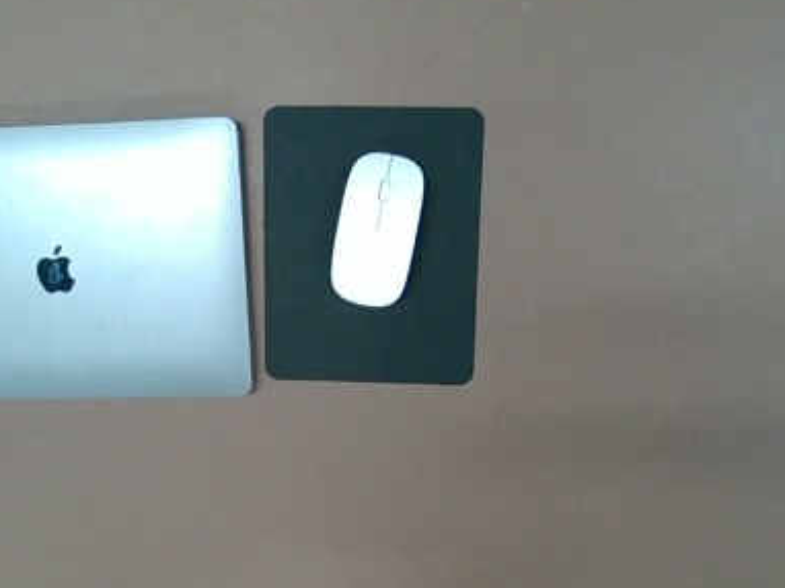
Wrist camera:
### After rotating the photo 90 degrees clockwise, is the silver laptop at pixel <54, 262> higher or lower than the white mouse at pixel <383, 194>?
Higher.

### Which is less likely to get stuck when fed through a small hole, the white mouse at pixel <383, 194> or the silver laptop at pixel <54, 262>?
The white mouse.

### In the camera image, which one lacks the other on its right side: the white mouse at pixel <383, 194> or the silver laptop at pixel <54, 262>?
The white mouse.

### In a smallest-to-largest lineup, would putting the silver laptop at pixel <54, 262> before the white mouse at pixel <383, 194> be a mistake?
Yes.

